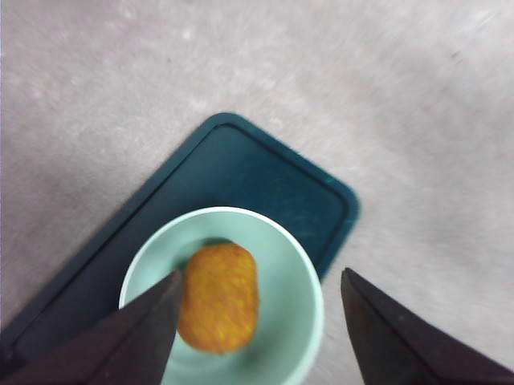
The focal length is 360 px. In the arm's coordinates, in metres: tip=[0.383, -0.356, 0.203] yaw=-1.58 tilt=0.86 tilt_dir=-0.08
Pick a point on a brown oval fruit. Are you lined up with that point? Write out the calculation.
Brown oval fruit: at (218, 297)
Going straight down, the gripper lands at: (248, 333)
Error right in the image: about -0.020 m
Error up in the image: about 0.019 m
Image right, in the arm's axes = (cos(yaw), sin(yaw)) = (cos(-1.58), sin(-1.58)) = (-0.009, -1.000)
Image up, in the arm's axes = (-sin(yaw), cos(yaw)) = (1.000, -0.009)
Move = error right * image right + error up * image up = -0.020 * (-0.009, -1.000) + 0.019 * (1.000, -0.009) = (0.019, 0.020) m
New position = tip + move = (0.383, -0.356) + (0.019, 0.020) = (0.402, -0.336) m
Length of the move = sqrt(0.019^2 + 0.020^2) = 0.028 m
Lined up (within 0.02 m)? 0.028 >= 0.02, so no
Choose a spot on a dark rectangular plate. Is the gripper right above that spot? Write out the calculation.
Dark rectangular plate: at (242, 168)
Going straight down, the gripper lands at: (248, 333)
Error right in the image: about -0.007 m
Error up in the image: about 0.141 m
Image right, in the arm's axes = (cos(yaw), sin(yaw)) = (cos(-1.58), sin(-1.58)) = (-0.009, -1.000)
Image up, in the arm's axes = (-sin(yaw), cos(yaw)) = (1.000, -0.009)
Move = error right * image right + error up * image up = -0.007 * (-0.009, -1.000) + 0.141 * (1.000, -0.009) = (0.141, 0.006) m
New position = tip + move = (0.383, -0.356) + (0.141, 0.006) = (0.524, -0.350) m
Length of the move = sqrt(0.141^2 + 0.006^2) = 0.141 m
Lined up (within 0.02 m)? 0.141 >= 0.02, so no
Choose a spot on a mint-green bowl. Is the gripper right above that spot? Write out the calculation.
Mint-green bowl: at (304, 265)
Going straight down, the gripper lands at: (248, 333)
Error right in the image: about 0.036 m
Error up in the image: about 0.040 m
Image right, in the arm's axes = (cos(yaw), sin(yaw)) = (cos(-1.58), sin(-1.58)) = (-0.009, -1.000)
Image up, in the arm's axes = (-sin(yaw), cos(yaw)) = (1.000, -0.009)
Move = error right * image right + error up * image up = 0.036 * (-0.009, -1.000) + 0.040 * (1.000, -0.009) = (0.040, -0.036) m
New position = tip + move = (0.383, -0.356) + (0.040, -0.036) = (0.423, -0.392) m
Length of the move = sqrt(0.040^2 + (-0.036)^2) = 0.054 m
Lined up (within 0.02 m)? 0.054 >= 0.02, so no
